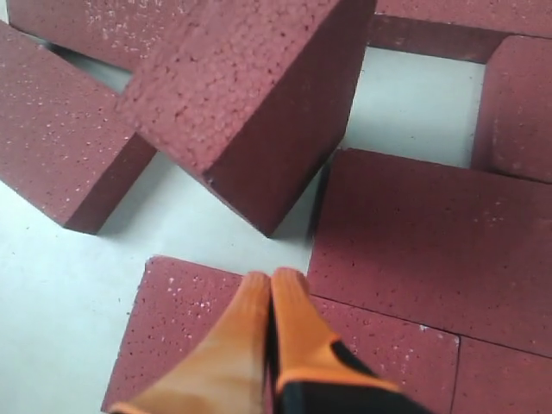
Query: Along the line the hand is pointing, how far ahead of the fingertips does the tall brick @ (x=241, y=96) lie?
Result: 4.3 cm
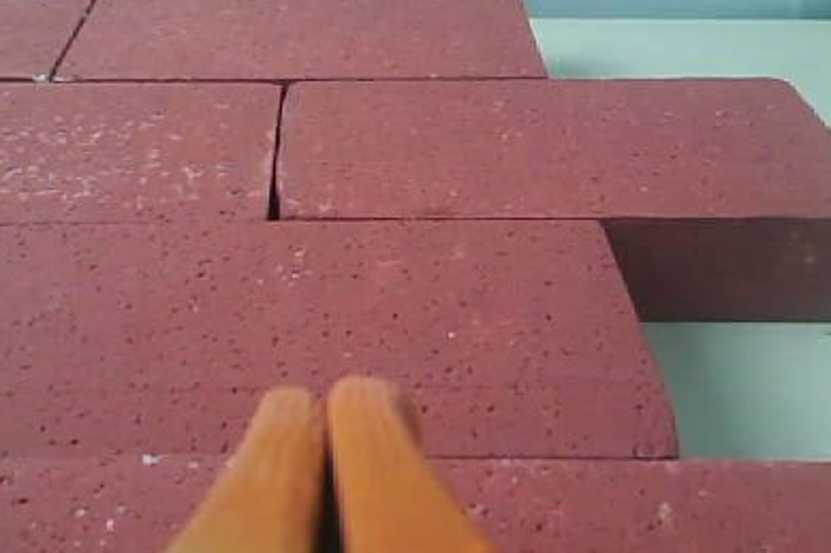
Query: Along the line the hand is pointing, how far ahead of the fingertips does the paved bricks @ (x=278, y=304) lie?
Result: 21.5 cm
